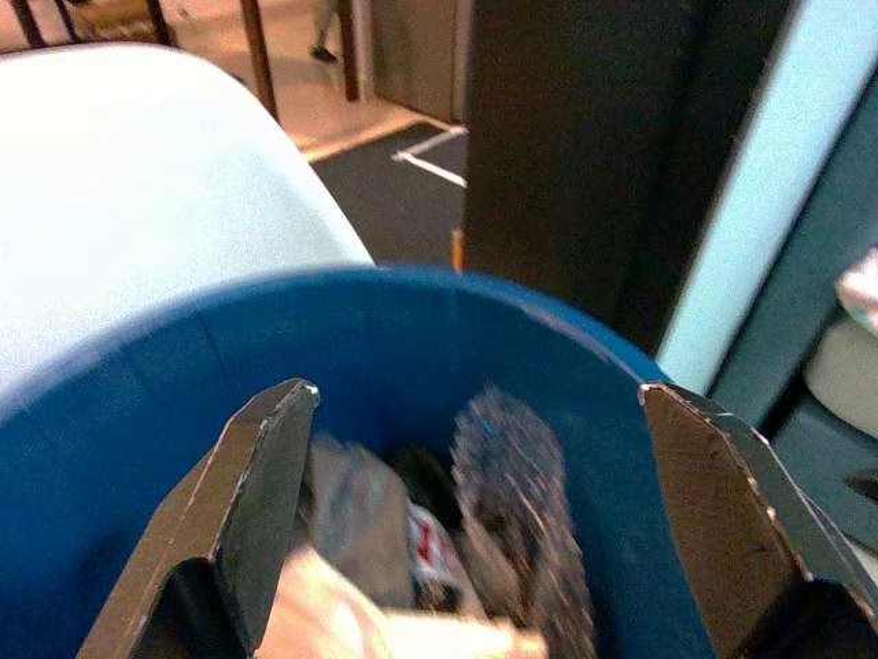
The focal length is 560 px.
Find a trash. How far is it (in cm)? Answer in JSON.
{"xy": [508, 467], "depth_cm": 27.9}
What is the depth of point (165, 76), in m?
0.306
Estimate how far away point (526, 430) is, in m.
0.275
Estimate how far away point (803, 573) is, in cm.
6.4
